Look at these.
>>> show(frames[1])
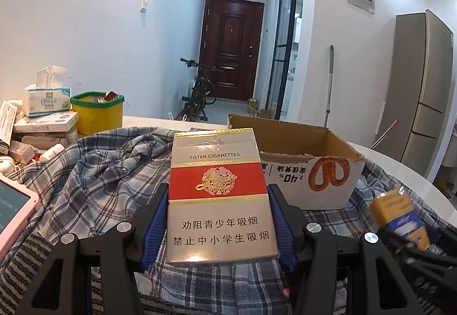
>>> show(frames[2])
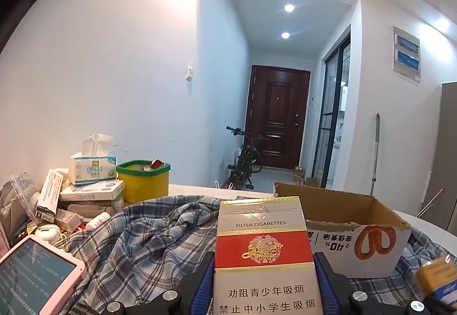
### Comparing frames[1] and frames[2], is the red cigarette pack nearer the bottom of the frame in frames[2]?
Yes

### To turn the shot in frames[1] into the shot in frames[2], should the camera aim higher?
Yes

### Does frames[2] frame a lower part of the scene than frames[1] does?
No

